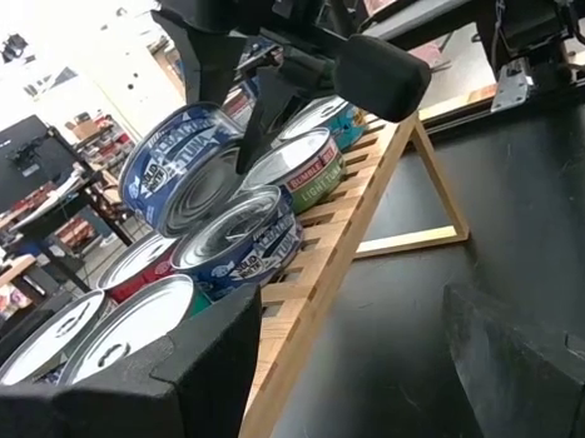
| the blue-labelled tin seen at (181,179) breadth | 3.0 in |
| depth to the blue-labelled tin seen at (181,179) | 8.4 in |
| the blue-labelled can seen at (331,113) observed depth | 14.3 in |
